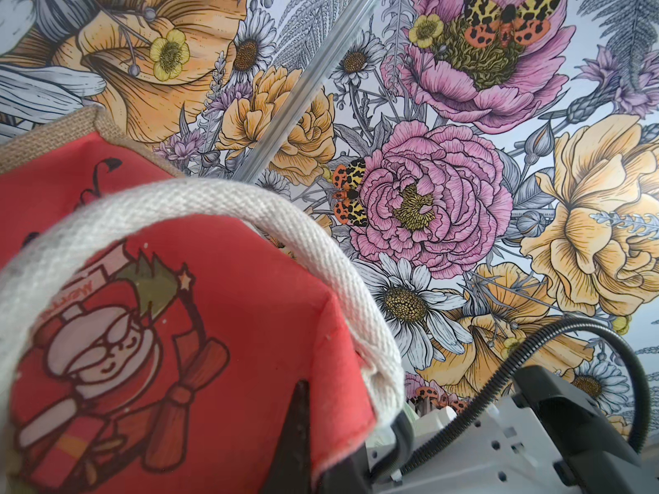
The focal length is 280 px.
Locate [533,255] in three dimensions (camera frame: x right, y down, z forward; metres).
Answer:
(0.434, 0.016, 0.620)

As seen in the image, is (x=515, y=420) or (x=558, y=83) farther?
(x=558, y=83)

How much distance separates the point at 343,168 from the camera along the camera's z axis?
69.3 cm

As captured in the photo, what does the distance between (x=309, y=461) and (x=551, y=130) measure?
713 millimetres

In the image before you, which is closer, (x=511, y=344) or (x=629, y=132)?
(x=629, y=132)

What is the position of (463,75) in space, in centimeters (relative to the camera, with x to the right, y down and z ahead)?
(27.5, -33.0, 58.1)

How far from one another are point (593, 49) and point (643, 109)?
0.133 m

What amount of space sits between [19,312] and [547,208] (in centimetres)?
74.8

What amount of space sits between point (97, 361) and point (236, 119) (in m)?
0.566

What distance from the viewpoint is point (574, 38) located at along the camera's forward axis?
524mm

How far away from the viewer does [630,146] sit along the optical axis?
537 mm

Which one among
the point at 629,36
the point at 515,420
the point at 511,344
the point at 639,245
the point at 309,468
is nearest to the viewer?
the point at 309,468

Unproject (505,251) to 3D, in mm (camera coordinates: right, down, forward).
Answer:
(384, 9, 634)

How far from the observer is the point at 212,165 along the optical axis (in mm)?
624

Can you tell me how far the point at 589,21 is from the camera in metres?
0.514

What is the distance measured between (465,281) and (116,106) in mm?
722

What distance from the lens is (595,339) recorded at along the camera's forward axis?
0.625 meters

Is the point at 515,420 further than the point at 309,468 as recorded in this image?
Yes

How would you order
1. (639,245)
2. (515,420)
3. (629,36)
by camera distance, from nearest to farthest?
(515,420) < (629,36) < (639,245)

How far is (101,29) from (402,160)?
55.3 cm

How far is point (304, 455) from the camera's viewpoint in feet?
0.209

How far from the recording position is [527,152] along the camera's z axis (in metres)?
0.582

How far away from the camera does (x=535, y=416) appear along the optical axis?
22.7 centimetres
